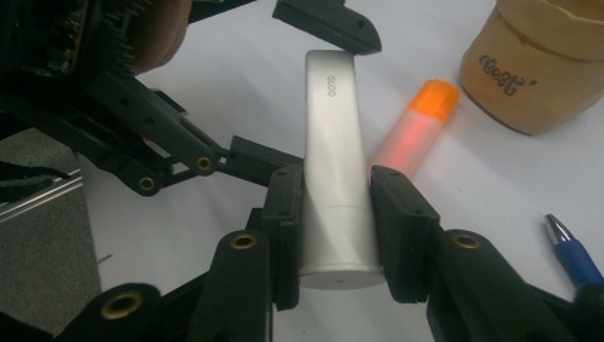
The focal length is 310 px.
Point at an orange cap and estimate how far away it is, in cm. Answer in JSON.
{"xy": [435, 100], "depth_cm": 20.5}
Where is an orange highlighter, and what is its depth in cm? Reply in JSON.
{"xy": [408, 143], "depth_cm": 19.1}
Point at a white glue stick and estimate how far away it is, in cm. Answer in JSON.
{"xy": [338, 257], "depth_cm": 7.2}
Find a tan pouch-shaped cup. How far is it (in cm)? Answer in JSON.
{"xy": [532, 70], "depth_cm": 17.2}
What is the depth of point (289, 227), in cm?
6.4
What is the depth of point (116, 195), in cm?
20.5
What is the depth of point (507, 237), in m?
0.168
